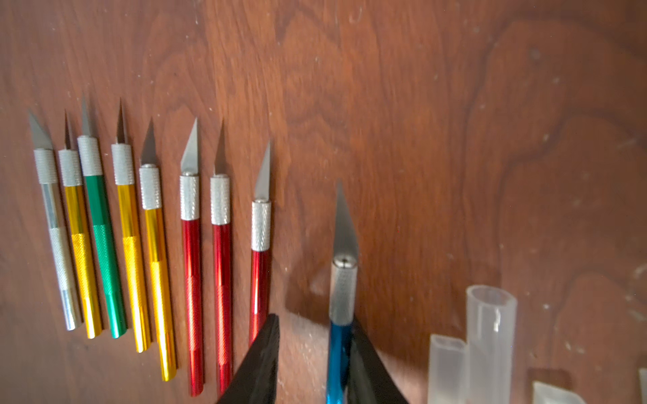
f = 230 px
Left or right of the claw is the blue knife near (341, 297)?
Right, judging by the image.

